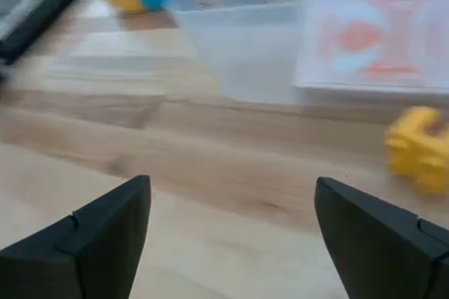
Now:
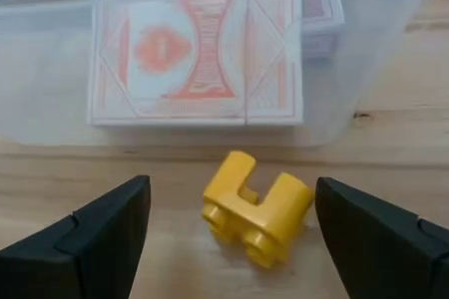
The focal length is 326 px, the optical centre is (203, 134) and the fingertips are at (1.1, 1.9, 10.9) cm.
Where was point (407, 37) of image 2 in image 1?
out of view
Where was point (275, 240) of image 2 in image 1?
out of view
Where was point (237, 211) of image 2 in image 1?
[424, 143]
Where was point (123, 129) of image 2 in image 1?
[320, 91]
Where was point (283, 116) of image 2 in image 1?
out of view
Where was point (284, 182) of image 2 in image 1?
out of view
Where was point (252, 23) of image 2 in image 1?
[436, 19]
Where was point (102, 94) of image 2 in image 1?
[309, 65]
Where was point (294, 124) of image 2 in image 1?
out of view
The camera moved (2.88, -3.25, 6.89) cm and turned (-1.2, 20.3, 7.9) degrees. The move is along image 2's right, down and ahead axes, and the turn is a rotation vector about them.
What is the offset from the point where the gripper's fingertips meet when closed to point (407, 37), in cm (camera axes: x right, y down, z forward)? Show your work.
Match in image 1: out of view, so can't triangulate
Depth ≈ 16.2 cm
Right of the camera ≈ 10.3 cm
Down from the camera ≈ -4.9 cm
Offset = (right, down, depth) - fingertips = (10.3, -4.9, 16.2) - (1.1, 1.9, 10.9) = (9.2, -6.8, 5.3) cm
Would closing now pinch that exact spot? no
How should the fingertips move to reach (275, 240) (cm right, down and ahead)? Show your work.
Match in image 1: out of view, so can't triangulate
Depth ≈ 9.4 cm
Right of the camera = (x - centre x) * depth / focal length = (275 - 203) * 9.4 / 326 = 2.1 cm
Down from the camera = (y - centre y) * depth / focal length = (240 - 134) * 9.4 / 326 = 3.1 cm
Offset = (right, down, depth) - fingertips = (2.1, 3.1, 9.4) - (1.1, 1.9, 10.9) = (1.0, 1.2, -1.5) cm
Would closing now pinch that exact spot? yes
